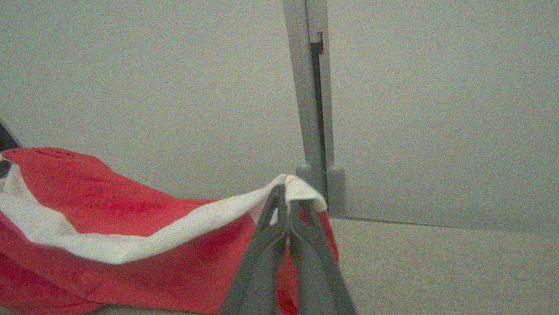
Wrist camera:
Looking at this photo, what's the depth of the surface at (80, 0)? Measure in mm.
about 523 mm
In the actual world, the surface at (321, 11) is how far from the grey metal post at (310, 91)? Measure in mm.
about 131 mm
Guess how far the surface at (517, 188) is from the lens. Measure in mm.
about 447 mm
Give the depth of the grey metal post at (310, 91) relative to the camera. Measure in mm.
about 483 mm
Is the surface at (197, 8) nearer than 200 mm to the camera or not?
no
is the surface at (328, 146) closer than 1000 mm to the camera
yes
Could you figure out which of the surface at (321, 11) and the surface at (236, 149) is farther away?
the surface at (236, 149)
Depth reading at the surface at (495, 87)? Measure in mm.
about 381 mm
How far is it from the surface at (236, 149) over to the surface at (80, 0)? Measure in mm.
about 445 mm
